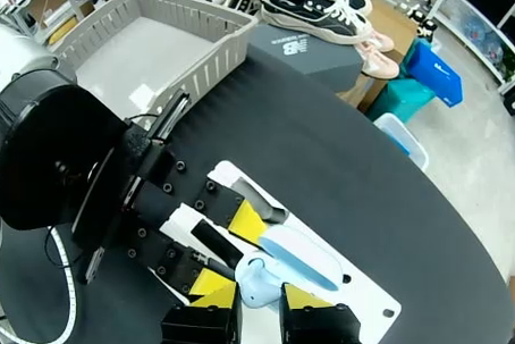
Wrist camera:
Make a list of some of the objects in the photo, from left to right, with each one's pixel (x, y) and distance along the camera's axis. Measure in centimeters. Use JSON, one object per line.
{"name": "dark gray shoe box", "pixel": [337, 67], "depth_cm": 50.8}
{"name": "pink shoe", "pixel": [377, 65], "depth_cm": 60.4}
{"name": "pink shoe", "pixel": [382, 42], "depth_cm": 63.7}
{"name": "white plastic bin", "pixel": [388, 123], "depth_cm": 96.8}

